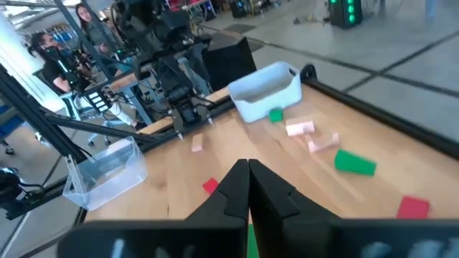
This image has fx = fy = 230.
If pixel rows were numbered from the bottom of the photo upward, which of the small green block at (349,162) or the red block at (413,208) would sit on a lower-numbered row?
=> the red block
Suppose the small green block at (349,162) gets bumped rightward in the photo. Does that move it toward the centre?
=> no
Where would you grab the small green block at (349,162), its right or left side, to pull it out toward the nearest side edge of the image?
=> right
